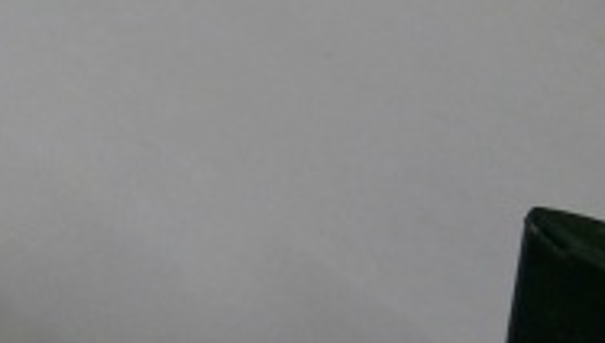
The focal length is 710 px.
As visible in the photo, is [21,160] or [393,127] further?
[393,127]

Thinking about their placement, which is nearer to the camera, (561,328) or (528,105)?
(561,328)

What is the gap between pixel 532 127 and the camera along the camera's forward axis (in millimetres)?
228

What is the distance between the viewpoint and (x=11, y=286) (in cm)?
12.7

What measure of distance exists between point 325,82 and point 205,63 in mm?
35

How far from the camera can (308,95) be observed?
19.6cm

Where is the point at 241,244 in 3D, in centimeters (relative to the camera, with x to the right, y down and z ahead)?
(-1.4, 1.6, 15.7)

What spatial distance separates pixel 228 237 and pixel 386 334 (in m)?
0.04

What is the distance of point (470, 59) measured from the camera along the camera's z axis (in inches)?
9.34

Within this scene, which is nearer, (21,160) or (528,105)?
(21,160)

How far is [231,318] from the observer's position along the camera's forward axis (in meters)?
0.14

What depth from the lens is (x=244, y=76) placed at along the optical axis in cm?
19.0

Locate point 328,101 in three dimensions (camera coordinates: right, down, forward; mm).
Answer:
(6, -19, 198)

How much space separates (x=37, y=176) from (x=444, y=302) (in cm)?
9.8

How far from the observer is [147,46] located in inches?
7.13

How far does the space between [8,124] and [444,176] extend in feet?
0.38

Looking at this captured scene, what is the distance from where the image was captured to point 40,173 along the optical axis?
144mm

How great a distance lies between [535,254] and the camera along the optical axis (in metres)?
0.10

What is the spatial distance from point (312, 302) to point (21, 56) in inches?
3.51

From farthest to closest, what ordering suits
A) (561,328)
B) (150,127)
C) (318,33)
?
1. (318,33)
2. (150,127)
3. (561,328)

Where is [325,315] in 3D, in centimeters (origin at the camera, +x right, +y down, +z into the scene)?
(0.4, 3.1, 15.5)

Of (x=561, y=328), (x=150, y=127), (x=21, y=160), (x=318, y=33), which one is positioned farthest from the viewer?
(x=318, y=33)

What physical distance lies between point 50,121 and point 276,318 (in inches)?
2.64
